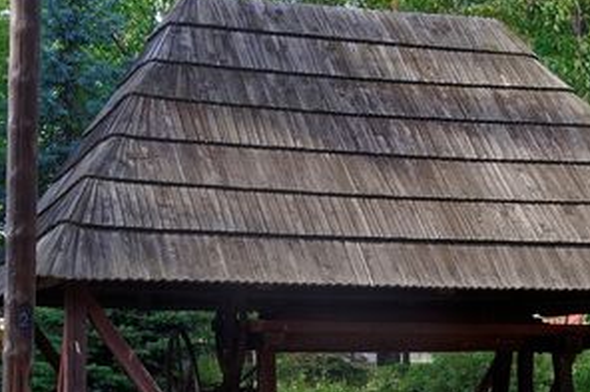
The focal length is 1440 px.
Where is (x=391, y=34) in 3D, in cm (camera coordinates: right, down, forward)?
(103, -172, 1539)

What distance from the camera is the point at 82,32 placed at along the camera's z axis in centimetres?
2420

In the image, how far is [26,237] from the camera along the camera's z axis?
10.8 metres

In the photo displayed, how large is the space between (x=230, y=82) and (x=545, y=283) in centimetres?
367

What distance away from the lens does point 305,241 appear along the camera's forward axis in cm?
1227

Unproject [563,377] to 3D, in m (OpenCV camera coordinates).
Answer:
(2.71, 1.83, 14.37)

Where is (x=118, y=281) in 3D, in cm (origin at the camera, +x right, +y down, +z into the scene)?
(-138, 68, 1141)

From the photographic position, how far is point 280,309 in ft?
49.2

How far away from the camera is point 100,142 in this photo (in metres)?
13.1

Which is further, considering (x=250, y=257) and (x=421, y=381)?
(x=421, y=381)

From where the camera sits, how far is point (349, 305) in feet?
50.2

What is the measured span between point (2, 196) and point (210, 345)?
424cm

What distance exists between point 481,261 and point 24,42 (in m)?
4.31

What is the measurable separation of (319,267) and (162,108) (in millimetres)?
2343

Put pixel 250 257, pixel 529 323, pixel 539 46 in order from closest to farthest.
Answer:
pixel 250 257 < pixel 529 323 < pixel 539 46

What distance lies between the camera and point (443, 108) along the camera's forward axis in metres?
14.5

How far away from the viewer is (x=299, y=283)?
11.7 metres

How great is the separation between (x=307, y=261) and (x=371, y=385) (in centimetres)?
2130

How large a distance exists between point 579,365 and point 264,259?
919 centimetres

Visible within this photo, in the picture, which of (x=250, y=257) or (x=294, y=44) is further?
(x=294, y=44)

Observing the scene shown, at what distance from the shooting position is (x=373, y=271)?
1208 cm

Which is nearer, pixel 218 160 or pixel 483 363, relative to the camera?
pixel 218 160

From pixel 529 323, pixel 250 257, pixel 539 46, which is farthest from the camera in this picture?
pixel 539 46
